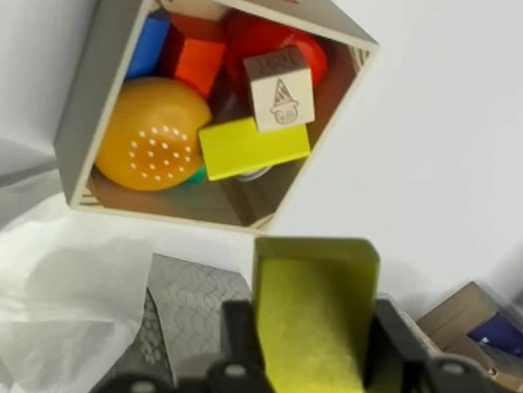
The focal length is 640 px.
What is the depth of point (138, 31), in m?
0.293
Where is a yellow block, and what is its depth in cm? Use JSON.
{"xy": [242, 151], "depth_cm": 35.5}
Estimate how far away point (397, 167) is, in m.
0.496
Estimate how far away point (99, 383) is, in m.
0.445
